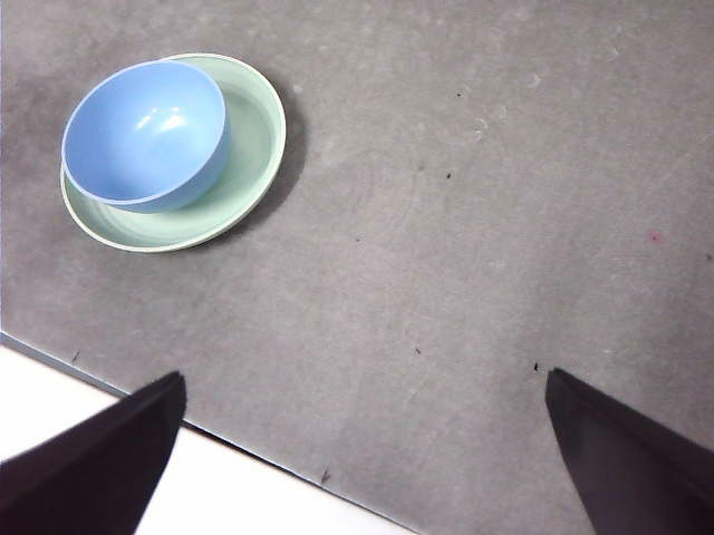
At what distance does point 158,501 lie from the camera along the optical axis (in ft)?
1.130

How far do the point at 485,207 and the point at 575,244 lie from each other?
72 mm

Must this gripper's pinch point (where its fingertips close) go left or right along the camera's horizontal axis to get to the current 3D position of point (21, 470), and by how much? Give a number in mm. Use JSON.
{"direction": "left", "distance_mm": 55}

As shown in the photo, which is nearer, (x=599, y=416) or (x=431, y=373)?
(x=599, y=416)

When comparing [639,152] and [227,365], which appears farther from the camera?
[639,152]

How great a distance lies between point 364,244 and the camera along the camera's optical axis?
0.403 meters

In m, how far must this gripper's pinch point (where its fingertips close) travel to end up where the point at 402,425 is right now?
0.238

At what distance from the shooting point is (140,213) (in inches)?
15.58

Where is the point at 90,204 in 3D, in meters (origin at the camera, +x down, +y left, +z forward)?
(-0.053, 0.235, 0.432)

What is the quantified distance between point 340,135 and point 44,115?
0.305 metres

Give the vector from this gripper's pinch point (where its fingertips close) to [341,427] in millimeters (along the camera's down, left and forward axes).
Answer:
(83, 18, 227)

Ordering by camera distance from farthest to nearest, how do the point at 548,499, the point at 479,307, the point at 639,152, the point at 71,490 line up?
the point at 639,152, the point at 479,307, the point at 548,499, the point at 71,490

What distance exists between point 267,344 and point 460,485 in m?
0.168

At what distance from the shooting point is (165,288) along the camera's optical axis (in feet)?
1.348

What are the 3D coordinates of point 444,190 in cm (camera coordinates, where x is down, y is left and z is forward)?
(-6.3, -6.5, 41.4)

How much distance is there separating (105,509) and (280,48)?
0.483 meters

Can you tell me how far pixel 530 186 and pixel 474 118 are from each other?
3.20 inches

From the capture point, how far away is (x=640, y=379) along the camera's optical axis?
340 millimetres

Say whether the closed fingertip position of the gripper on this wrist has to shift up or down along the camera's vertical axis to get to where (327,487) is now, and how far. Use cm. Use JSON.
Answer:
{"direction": "down", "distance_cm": 11.8}

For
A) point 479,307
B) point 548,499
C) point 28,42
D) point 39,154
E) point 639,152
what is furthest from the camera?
point 28,42

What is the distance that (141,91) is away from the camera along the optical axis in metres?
0.436

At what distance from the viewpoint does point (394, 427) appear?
0.346m

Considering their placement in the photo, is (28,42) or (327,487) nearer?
(327,487)

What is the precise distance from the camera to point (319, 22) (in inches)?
19.88

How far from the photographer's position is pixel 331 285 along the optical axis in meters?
0.392

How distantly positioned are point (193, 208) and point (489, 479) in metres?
0.312

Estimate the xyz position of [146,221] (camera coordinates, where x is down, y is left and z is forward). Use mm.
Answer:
(-38, 187, 430)
